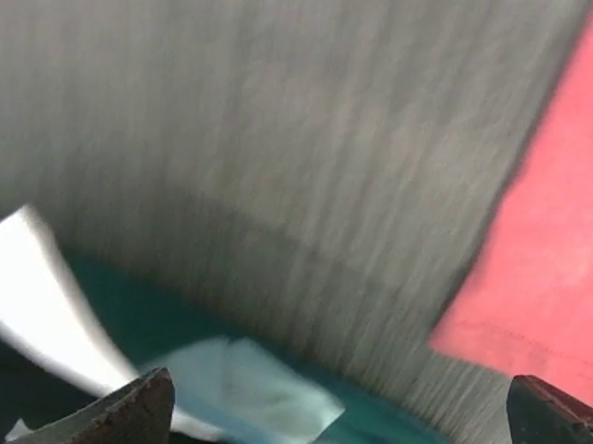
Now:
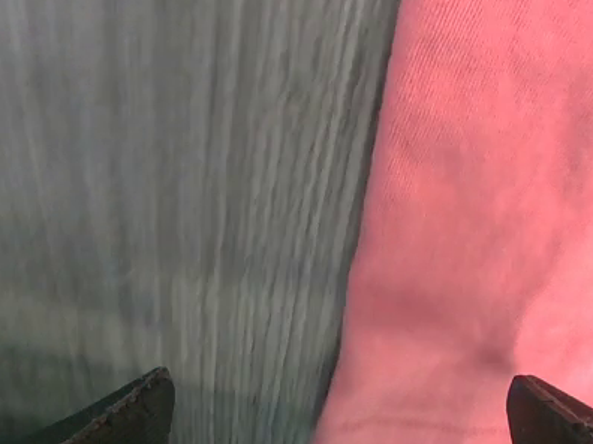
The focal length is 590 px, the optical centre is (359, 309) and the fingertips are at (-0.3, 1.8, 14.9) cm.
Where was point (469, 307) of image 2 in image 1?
[583, 243]
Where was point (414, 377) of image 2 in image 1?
[525, 295]
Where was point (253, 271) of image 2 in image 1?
[435, 181]
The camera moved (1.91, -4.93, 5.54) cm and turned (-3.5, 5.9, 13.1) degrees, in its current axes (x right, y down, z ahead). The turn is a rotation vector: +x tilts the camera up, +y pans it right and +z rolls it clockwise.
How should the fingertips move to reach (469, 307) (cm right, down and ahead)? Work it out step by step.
In image 1: (583, 243)
Lens distortion: small
With the camera's turn undone = (583, 243) rotated by (3.5, -5.9, -13.1) degrees = (494, 168)
Parallax in y = 168 − 307 = -139 px
Pixels from centre = 168 − 309 = -141 px
Depth = (focal length × move down − pixels from centre × move ahead) / parallax = (590 × (-4.93) − (-141) × 5.54) / (-139) = (-2908.7 − (-781.14)) / (-139) = -2127.56 / (-139) = 15.3 cm
Right of the camera = (x − centre x) × depth / focal length = (469 − 359) × 15.3 / 590 = 2.9 cm
Down from the camera = (y − centre y) × depth / focal length = (307 − 309) × 15.3 / 590 = -0.1 cm
Offset = (right, down, depth) − fingertips = (2.9, -0.1, 15.3) − (-0.3, 1.8, 14.9) = (3.2, -1.9, 0.4) cm
Is that point where the fingertips would close? no
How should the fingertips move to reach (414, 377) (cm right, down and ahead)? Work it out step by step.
In image 1: (525, 295)
Lens distortion: small
With the camera's turn undone = (525, 295) rotated by (3.5, -5.9, -13.1) degrees = (451, 230)
Parallax in y = 230 − 377 = -147 px
Pixels from centre = 230 − 309 = -79 px
Depth = (focal length × move down − pixels from centre × move ahead) / parallax = (590 × (-4.93) − (-79) × 5.54) / (-147) = (-2908.7 − (-437.66)) / (-147) = -2471.04 / (-147) = 16.8 cm
Right of the camera = (x − centre x) × depth / focal length = (414 − 359) × 16.8 / 590 = 1.6 cm
Down from the camera = (y − centre y) × depth / focal length = (377 − 309) × 16.8 / 590 = 1.9 cm
Offset = (right, down, depth) − fingertips = (1.6, 1.9, 16.8) − (-0.3, 1.8, 14.9) = (1.9, 0.1, 1.9) cm
Is that point where the fingertips would close? maybe
